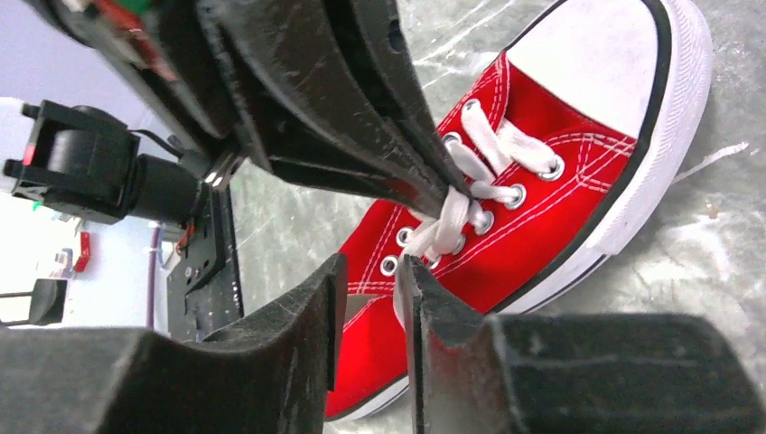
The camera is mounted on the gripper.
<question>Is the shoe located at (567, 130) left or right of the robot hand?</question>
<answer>right</answer>
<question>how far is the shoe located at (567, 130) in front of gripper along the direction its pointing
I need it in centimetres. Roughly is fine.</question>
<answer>3 cm</answer>
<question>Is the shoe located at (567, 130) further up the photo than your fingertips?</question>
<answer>yes</answer>
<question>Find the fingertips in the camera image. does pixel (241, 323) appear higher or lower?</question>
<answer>lower</answer>
